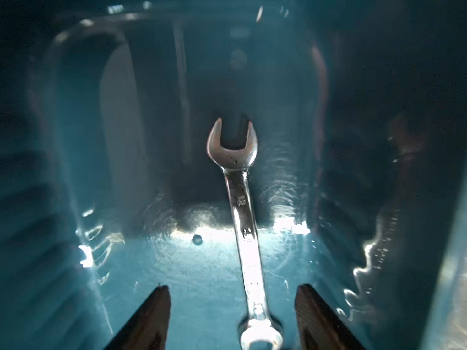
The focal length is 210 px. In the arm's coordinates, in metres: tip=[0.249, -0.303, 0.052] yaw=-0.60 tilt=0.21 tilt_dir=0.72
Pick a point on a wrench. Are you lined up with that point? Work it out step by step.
Wrench: at (243, 223)
Where the gripper would land: (230, 250)
Offset right in the picture ≈ 0.008 m
Offset up in the picture ≈ 0.017 m
Picture right, in the arm's axes = (cos(yaw), sin(yaw)) = (cos(-0.60), sin(-0.60)) = (0.825, -0.565)
Picture up, in the arm's axes = (-sin(yaw), cos(yaw)) = (0.565, 0.825)
Move = offset right × picture right + offset up × picture up = 0.008 × (0.825, -0.565) + 0.017 × (0.565, 0.825) = (0.016, 0.010) m
New position = tip + move = (0.249, -0.303) + (0.016, 0.010) = (0.265, -0.293) m
Distance to move = √(0.016² + 0.010²) = 0.019 m
Lined up (within 0.02 m)? 0.019 < 0.02, so yes
